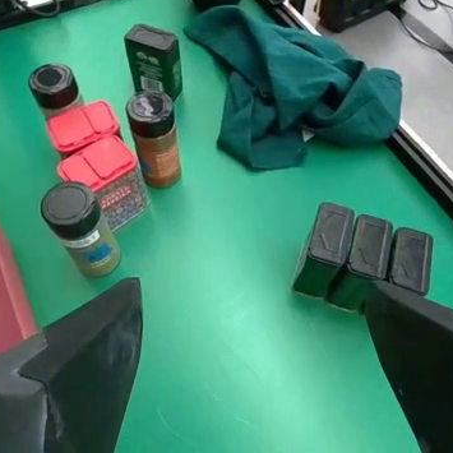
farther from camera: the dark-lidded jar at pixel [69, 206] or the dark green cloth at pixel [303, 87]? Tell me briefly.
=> My answer is the dark green cloth.
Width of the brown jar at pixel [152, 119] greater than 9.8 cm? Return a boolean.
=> false
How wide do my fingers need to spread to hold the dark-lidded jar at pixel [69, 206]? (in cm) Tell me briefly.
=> About 4.1 cm.
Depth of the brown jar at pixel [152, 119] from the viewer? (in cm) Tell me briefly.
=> 37.8 cm.
